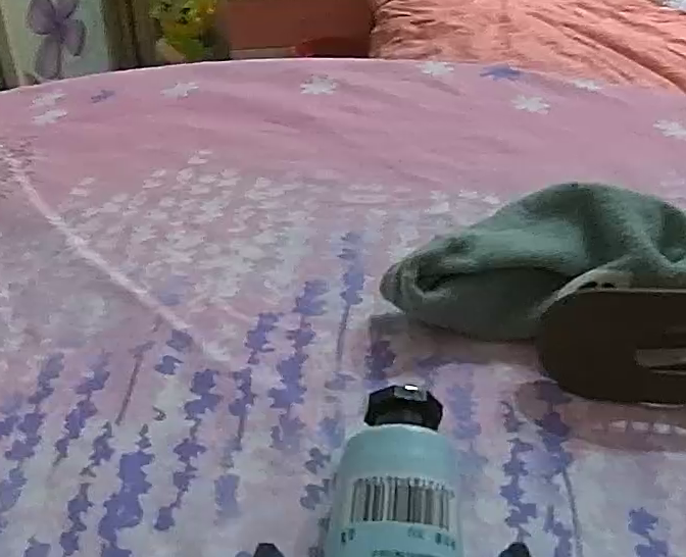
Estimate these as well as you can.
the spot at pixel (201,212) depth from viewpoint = 9.0in
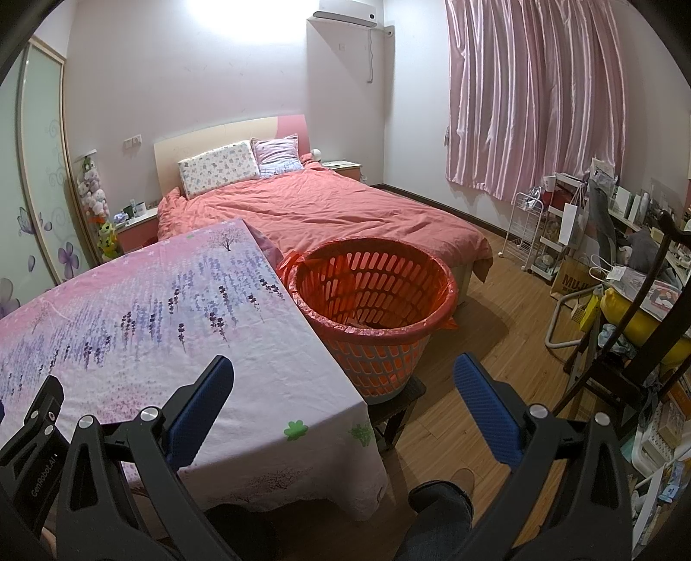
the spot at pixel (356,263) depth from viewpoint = 22.1in
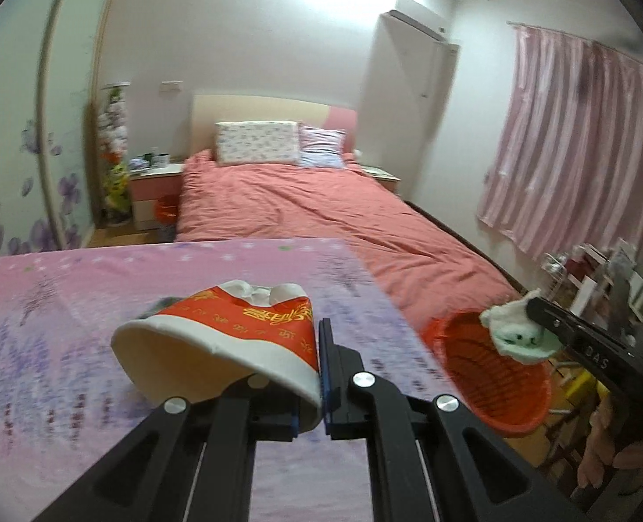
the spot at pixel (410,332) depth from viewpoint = 15.4in
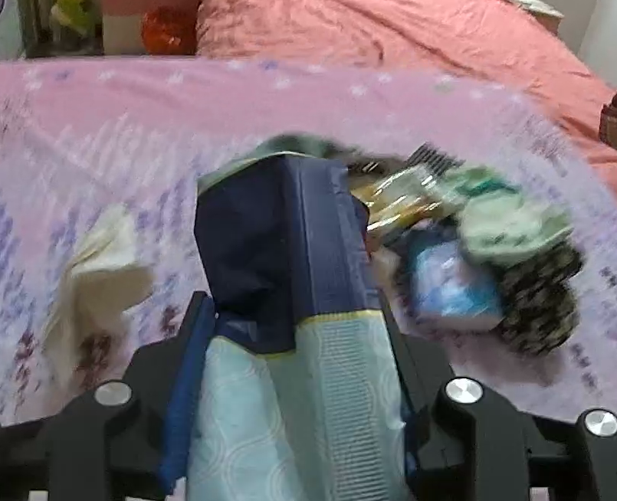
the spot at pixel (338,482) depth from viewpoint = 3.0in
